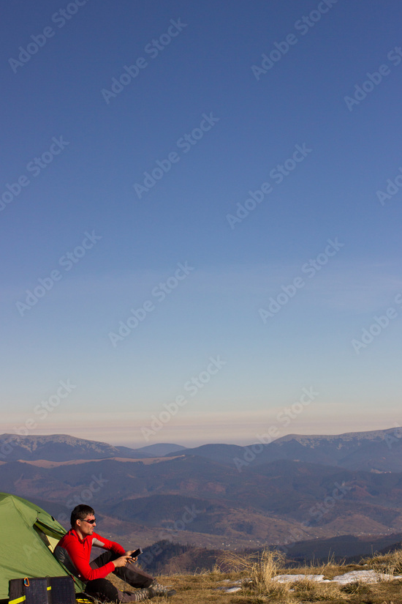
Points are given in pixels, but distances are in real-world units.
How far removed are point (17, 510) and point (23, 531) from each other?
1.78ft

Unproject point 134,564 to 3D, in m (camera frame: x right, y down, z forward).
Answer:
(-1.34, 5.37, 9.75)

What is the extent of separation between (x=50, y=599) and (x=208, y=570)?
245 inches

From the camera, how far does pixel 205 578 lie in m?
12.0

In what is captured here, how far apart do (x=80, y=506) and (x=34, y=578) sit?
5.34 ft

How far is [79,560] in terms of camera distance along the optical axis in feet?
29.8

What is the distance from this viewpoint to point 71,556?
9202 millimetres

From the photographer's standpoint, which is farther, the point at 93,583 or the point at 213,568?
the point at 213,568

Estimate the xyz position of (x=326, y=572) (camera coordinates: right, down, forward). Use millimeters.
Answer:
(3066, 6613, 11523)

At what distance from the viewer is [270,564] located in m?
10.6

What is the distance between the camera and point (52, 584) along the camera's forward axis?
918cm

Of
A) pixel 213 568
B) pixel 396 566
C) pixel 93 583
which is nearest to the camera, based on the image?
pixel 93 583

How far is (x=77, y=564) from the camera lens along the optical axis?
9080 millimetres

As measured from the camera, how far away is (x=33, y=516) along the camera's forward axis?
11.3 m

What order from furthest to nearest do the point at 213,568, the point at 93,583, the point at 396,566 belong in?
the point at 213,568 > the point at 396,566 > the point at 93,583

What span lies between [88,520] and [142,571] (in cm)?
151

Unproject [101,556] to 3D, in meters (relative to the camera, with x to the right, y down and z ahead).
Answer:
(-1.96, 5.03, 9.43)

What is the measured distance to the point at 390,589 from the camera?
28.6 feet

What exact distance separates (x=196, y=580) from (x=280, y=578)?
7.69 ft

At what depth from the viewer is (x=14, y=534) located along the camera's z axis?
1019 cm

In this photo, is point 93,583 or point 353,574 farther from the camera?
point 353,574

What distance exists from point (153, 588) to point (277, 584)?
2.41 m

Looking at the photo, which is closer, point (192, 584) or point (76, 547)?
point (76, 547)
